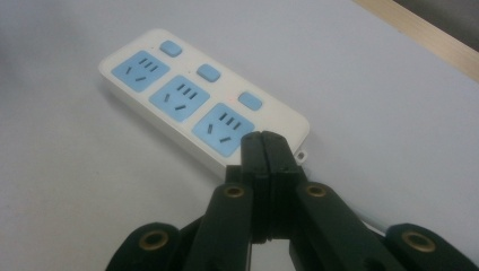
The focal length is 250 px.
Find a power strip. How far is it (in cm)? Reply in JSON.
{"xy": [205, 106], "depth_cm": 18.3}
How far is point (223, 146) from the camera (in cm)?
16.9
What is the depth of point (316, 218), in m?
0.061
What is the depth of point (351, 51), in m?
0.272
